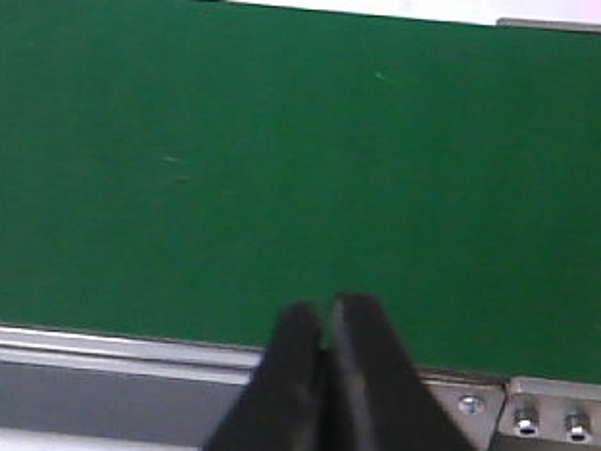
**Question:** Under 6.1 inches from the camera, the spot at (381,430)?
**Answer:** Yes.

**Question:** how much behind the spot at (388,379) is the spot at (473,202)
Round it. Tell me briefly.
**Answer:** Roughly 9 inches.

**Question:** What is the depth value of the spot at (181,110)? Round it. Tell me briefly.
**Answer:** Roughly 13 inches from the viewpoint.

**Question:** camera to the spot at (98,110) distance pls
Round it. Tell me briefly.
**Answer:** About 13 inches.

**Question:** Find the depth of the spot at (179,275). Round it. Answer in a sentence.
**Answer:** I'd estimate 12 inches.

